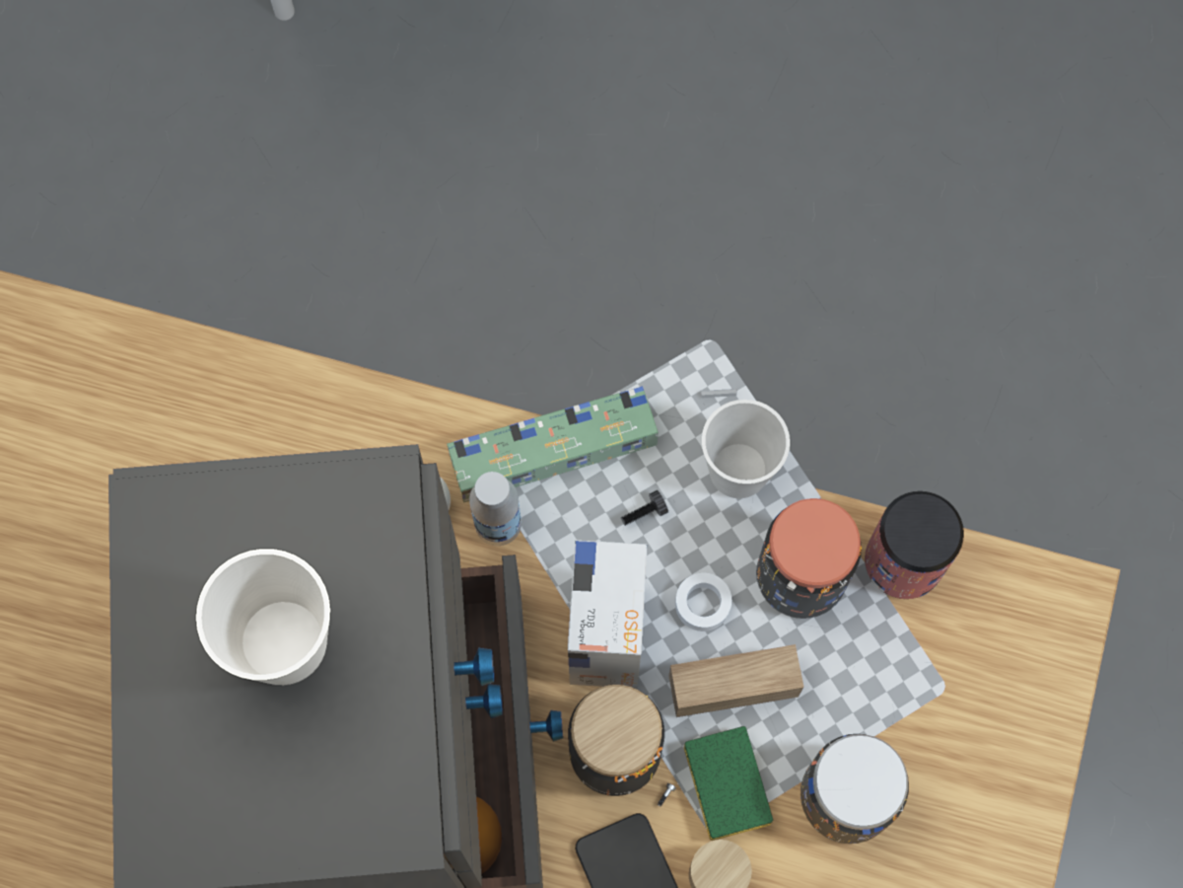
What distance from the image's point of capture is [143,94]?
2.80m

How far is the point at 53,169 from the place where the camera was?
2.76 metres

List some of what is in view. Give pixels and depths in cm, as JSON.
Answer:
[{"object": "jar", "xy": [615, 740], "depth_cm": 169.9}]

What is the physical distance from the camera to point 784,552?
68.53 inches

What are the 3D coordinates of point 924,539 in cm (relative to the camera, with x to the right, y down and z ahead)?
(29.0, 8.3, 175.9)

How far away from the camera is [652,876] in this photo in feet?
5.82

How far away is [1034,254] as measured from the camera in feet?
8.94

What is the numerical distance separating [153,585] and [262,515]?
0.296 ft

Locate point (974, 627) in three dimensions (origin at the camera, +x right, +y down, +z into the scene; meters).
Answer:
(0.351, 0.167, 1.849)

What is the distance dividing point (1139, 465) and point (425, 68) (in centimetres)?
110.7

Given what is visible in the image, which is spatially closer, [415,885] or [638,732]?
[415,885]

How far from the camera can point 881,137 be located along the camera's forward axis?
2.78 meters

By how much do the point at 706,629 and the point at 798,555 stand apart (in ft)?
0.48

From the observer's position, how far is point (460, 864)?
1.46m

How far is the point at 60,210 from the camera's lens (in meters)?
2.75

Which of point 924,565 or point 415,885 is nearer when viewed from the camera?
point 415,885

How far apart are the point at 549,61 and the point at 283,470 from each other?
4.868ft
